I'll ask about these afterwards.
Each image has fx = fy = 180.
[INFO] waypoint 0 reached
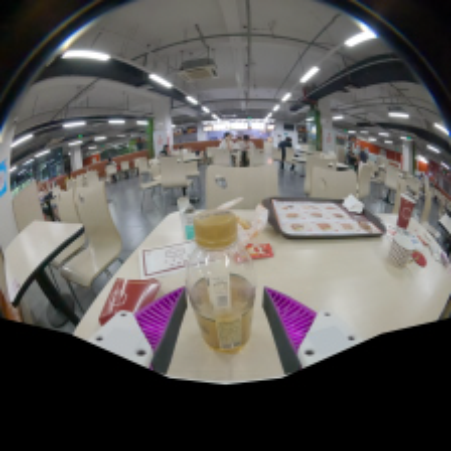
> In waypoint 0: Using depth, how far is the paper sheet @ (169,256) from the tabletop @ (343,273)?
about 37.7 centimeters
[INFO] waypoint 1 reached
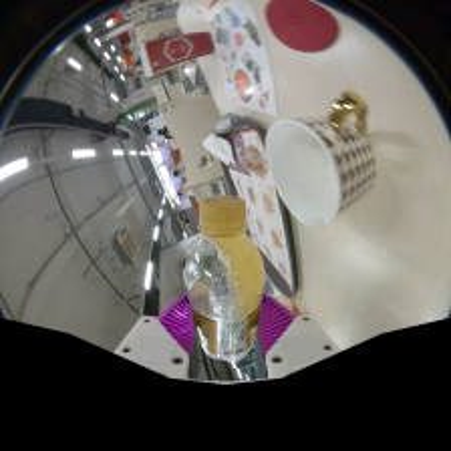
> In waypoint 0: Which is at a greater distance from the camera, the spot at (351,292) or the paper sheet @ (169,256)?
the paper sheet @ (169,256)
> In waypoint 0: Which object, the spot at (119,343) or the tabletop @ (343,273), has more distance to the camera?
the tabletop @ (343,273)
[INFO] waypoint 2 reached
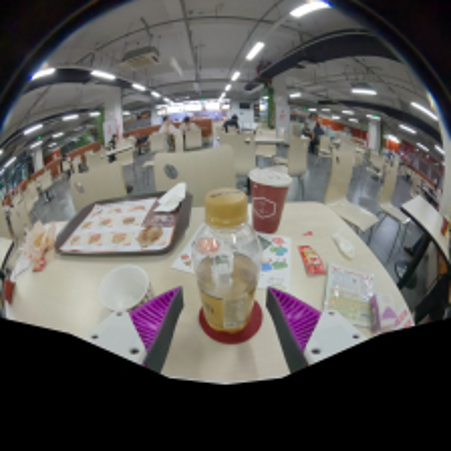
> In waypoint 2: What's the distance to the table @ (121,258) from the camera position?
about 31.6 centimeters
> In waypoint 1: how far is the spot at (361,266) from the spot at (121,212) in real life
about 396.9 centimeters
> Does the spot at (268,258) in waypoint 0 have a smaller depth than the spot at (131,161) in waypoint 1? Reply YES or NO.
YES
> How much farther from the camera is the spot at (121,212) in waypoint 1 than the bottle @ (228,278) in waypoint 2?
317.2 centimeters
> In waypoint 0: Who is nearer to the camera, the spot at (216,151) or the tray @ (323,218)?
the tray @ (323,218)
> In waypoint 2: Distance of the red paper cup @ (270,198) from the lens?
about 32.6 centimeters
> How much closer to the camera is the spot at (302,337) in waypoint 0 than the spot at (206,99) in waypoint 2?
594.6 centimeters
